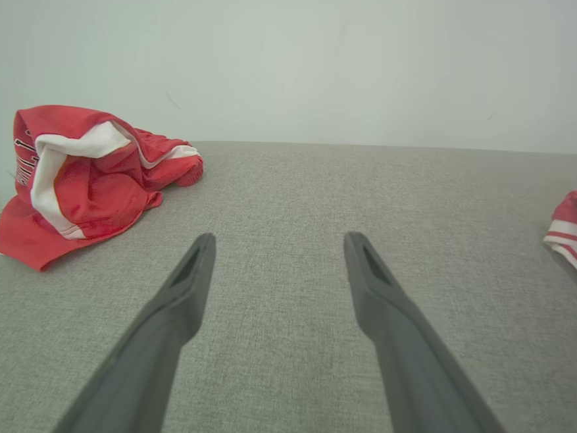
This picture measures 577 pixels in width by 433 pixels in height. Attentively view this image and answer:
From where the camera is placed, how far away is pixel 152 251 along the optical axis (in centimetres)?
26.0

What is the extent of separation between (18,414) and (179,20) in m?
0.593

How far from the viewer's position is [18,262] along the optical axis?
26.3 centimetres

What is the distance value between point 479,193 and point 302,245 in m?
0.187

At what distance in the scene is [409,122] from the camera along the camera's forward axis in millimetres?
588

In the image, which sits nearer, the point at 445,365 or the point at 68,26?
the point at 445,365

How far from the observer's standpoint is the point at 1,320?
0.691 feet

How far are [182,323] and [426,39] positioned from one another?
58.8cm

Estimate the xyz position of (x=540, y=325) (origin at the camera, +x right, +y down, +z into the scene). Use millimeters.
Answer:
(154, 66, 193)

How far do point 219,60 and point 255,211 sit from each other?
1.309ft

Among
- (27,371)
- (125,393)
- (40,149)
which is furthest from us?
(40,149)

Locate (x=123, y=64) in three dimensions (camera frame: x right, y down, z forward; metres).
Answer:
(-0.311, -0.286, 0.598)

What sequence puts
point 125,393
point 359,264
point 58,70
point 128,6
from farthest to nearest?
point 58,70 → point 128,6 → point 359,264 → point 125,393

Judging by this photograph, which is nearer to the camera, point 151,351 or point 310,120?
point 151,351

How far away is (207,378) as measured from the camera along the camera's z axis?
0.175 meters

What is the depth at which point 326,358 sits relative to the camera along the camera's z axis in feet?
0.597

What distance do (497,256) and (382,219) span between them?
88mm

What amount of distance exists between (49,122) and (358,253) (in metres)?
0.275

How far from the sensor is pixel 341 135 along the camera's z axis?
616 millimetres

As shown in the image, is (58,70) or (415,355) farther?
(58,70)

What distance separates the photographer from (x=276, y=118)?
613mm

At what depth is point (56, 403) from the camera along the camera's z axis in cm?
16.4

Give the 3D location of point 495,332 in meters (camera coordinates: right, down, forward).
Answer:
(0.124, 0.070, 0.190)
